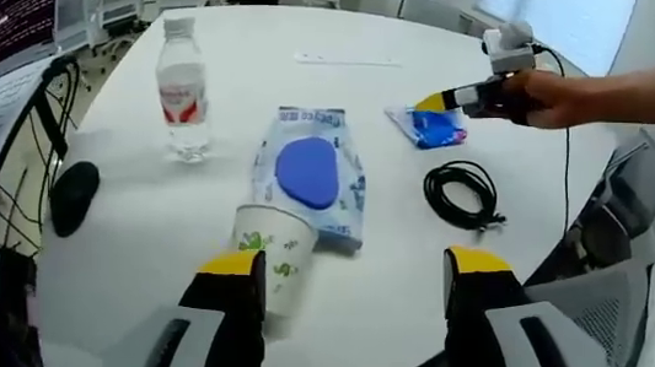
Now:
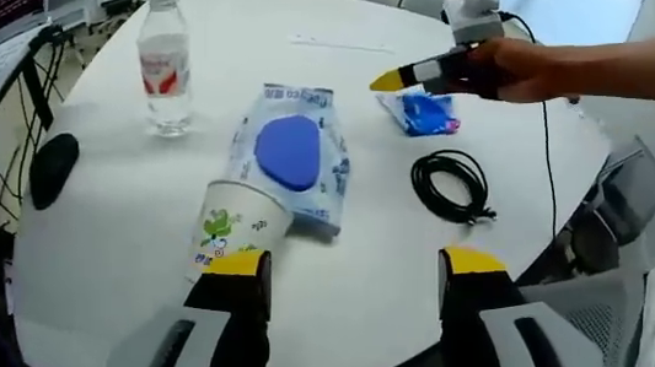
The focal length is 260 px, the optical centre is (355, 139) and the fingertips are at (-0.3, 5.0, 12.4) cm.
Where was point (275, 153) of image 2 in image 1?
[296, 175]
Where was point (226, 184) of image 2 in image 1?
[255, 208]
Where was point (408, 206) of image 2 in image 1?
[422, 217]
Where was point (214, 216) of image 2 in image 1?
[247, 239]
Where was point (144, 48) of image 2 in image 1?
[163, 79]
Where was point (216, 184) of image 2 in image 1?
[245, 208]
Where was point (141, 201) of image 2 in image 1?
[167, 226]
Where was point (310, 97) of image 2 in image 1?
[323, 118]
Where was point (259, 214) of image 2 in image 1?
[290, 234]
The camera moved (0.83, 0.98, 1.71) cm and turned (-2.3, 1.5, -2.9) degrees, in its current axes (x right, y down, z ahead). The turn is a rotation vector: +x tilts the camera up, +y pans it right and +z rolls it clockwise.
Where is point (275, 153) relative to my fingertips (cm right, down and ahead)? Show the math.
Match in image 1: (296, 175)
Lens distortion: small
Corrected for the turn = (296, 175) rotated by (2.3, -1.5, 2.9) degrees = (288, 161)
Disparity in x = 288 − 275 = 13 px
Pixels from centre = 288 − 355 = -67 px
Depth = (focal length × move right − pixels from centre × move ahead) / disparity = (260 × 0.83 − (-67) × 1.71) / 13 = (215.8 − (-114.57)) / 13 = 330.37 / 13 = 25.4 cm
Right of the camera ≈ -8.1 cm
Down from the camera ≈ 1.5 cm
Offset = (right, down, depth) − fingertips = (-8.1, 1.5, 25.4) − (-0.3, 5.0, 12.4) = (-7.8, -3.5, 13.0) cm
Would the fingertips close on that exact spot? no
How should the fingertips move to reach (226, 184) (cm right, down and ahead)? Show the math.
Match in image 1: (255, 208)
Lens distortion: too large to triangulate
Depth ≈ 17.1 cm
Right of the camera ≈ -9.4 cm
Down from the camera ≈ 3.3 cm
Offset = (right, down, depth) − fingertips = (-9.4, 3.3, 17.1) − (-0.3, 5.0, 12.4) = (-9.1, -1.7, 4.7) cm
Would the fingertips close on that exact spot? no
